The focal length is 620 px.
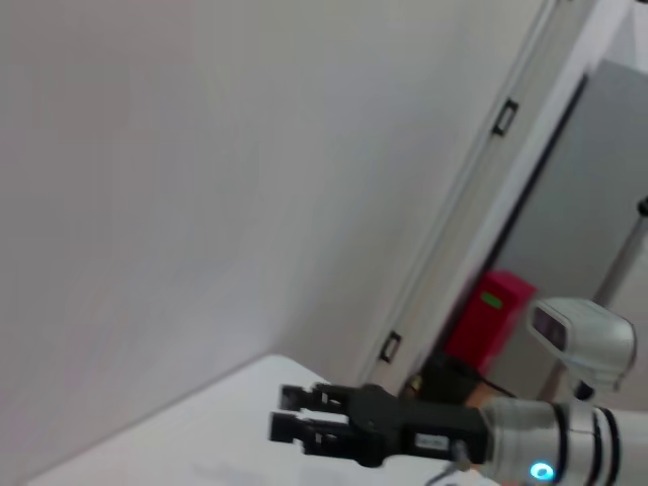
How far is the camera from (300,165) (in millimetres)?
576

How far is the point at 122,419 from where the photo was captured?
20.07 inches

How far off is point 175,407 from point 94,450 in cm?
10.5

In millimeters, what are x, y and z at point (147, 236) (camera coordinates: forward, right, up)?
(421, -116, 7)

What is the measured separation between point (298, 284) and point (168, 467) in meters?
0.263

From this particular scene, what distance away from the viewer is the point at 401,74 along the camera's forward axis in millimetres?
689

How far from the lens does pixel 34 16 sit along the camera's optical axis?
279mm

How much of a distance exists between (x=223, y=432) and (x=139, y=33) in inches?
15.29

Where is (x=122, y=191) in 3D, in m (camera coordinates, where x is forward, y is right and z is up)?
(0.378, -0.120, 0.033)

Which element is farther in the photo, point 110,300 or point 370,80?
point 370,80

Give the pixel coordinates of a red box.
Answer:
(491, 314)

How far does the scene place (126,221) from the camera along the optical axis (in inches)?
15.51

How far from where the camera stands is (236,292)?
0.584 metres

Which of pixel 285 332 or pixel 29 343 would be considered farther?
pixel 285 332

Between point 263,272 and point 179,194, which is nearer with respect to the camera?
point 179,194

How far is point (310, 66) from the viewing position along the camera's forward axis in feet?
1.670

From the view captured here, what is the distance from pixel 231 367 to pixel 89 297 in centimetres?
29.1

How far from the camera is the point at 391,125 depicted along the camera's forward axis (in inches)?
29.13
